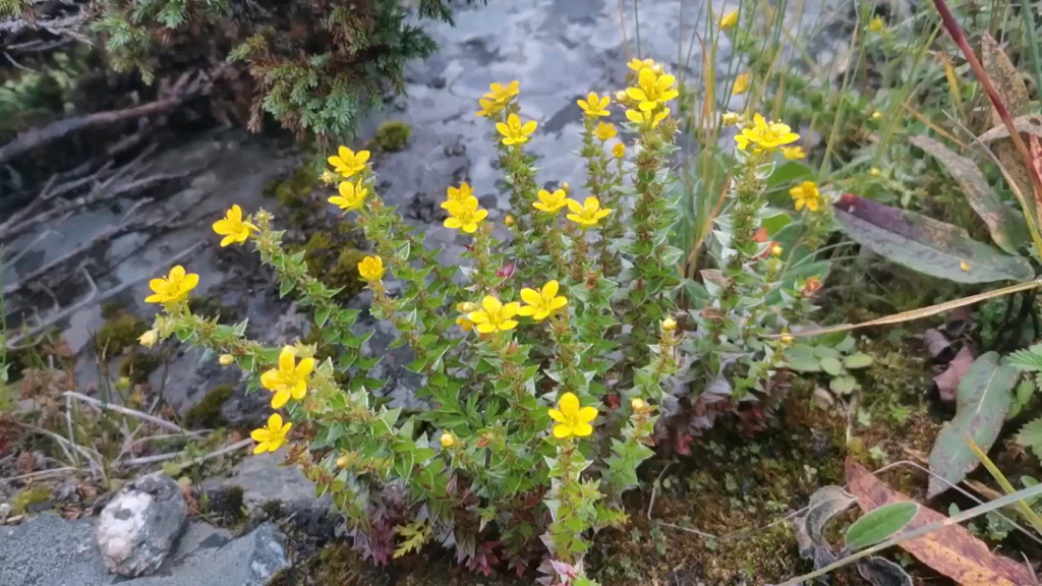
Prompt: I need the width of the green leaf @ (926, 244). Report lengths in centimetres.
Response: 2.5

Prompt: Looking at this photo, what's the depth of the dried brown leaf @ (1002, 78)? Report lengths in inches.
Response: 16.9

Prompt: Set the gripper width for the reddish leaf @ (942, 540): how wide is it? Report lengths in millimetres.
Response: 19

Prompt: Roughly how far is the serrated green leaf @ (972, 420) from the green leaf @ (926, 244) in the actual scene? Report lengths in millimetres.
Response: 86

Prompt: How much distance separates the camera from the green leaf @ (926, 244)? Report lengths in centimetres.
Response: 42.4

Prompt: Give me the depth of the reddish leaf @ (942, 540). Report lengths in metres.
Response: 0.350

